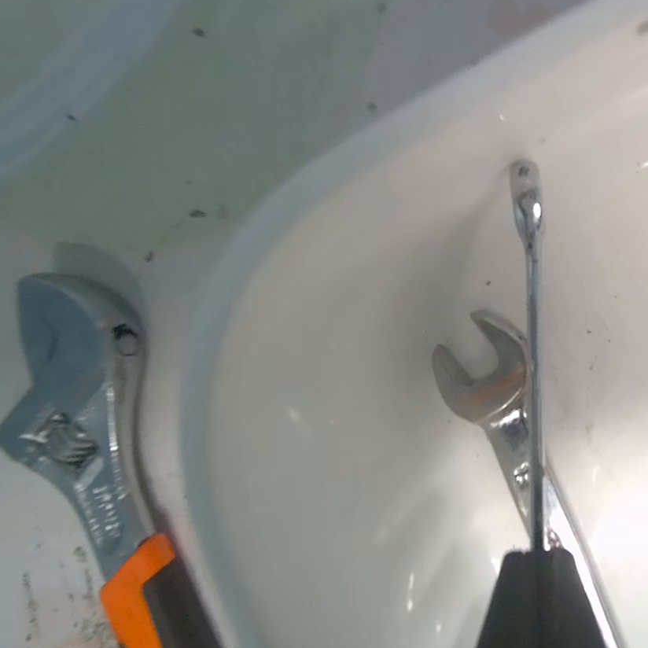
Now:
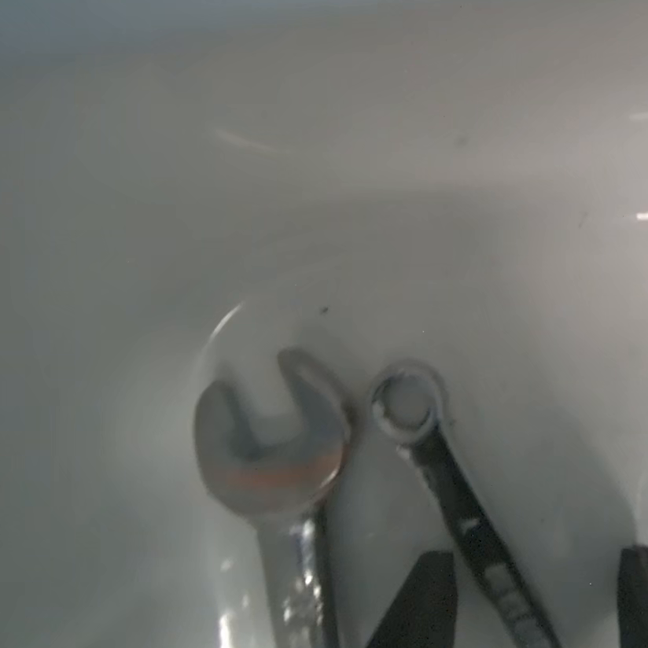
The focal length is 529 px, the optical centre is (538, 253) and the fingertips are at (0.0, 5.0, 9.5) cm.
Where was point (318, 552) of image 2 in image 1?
[525, 436]
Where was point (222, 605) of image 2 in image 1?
[473, 486]
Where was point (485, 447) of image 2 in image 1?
[615, 342]
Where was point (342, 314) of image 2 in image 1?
[499, 282]
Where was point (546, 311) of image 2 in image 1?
[631, 236]
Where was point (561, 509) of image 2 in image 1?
out of view
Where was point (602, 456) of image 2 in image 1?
out of view
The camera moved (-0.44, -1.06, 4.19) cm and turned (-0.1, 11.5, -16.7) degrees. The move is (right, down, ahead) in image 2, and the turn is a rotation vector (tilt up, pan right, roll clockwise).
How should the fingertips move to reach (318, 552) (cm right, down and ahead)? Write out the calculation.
Same point in image 1: (525, 436)
Lens distortion: small
With the camera's turn undone = (525, 436) rotated by (0.1, -11.5, 16.7) degrees = (364, 414)
Parallax in y = 414 - 552 = -138 px
Pixels from centre = 414 - 253 = 161 px
Depth = (focal length * move down - pixels from centre * move ahead) / parallax = (529 * (-1.06) - 161 * 4.19) / (-138) = (-560.74 - 674.59) / (-138) = -1235.33 / (-138) = 9.0 cm
Right of the camera ≈ -3.7 cm
Down from the camera ≈ 4.7 cm
Offset = (right, down, depth) - fingertips = (-3.7, 4.7, 9.0) - (0.0, 5.0, 9.5) = (-3.7, -0.3, -0.5) cm
Between the fingers? maybe
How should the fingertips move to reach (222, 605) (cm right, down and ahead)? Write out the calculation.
Same point in image 1: (473, 486)
Lens distortion: small
With the camera's turn undone = (473, 486) rotated by (0.1, -11.5, 16.7) degrees = (293, 453)
Parallax in y = 453 - 605 = -152 px
Pixels from centre = 453 - 253 = 200 px
Depth = (focal length * move down - pixels from centre * move ahead) / parallax = (529 * (-1.06) - 200 * 4.19) / (-152) = (-560.74 - 838) / (-152) = -1398.74 / (-152) = 9.2 cm
Right of the camera ≈ -5.5 cm
Down from the camera ≈ 5.7 cm
Offset = (right, down, depth) - fingertips = (-5.5, 5.7, 9.2) - (0.0, 5.0, 9.5) = (-5.5, 0.7, -0.3) cm
Between the fingers? no
